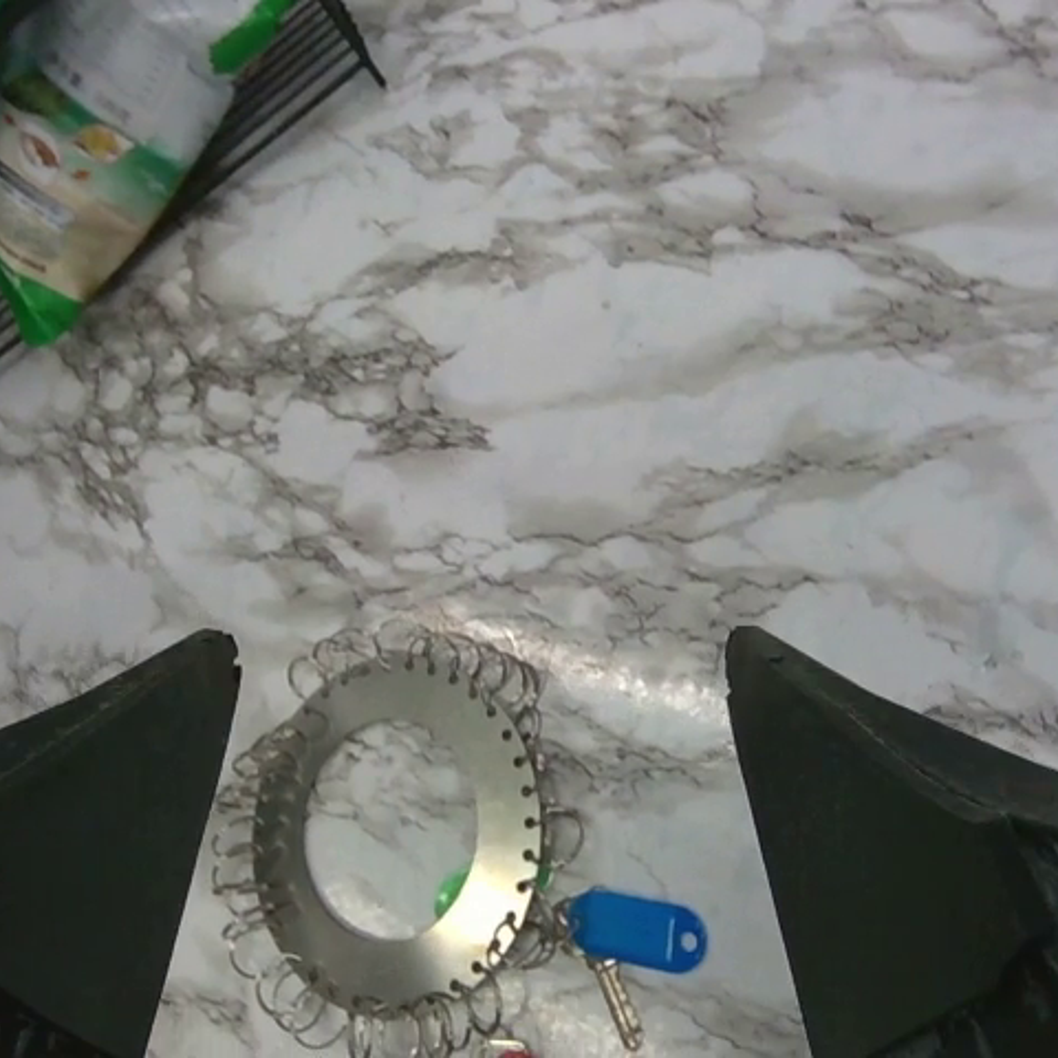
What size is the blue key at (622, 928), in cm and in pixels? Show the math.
Physical size ≈ 4.8 cm
Endpoints: (569, 918), (705, 944)
Size in pixels = √((705 − 569)² + (944 − 918)²) = 138 px
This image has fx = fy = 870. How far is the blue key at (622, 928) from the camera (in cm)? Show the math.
Distance = focal length × physical size ÷ size in pixels = 870 × 4.8 ÷ 138 = 30.3 cm
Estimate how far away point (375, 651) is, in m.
0.383
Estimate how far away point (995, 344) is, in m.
0.314
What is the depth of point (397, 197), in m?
0.464
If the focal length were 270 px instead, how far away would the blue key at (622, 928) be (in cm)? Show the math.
Distance = focal length × physical size ÷ size in pixels = 270 × 4.8 ÷ 138 = 9.4 cm
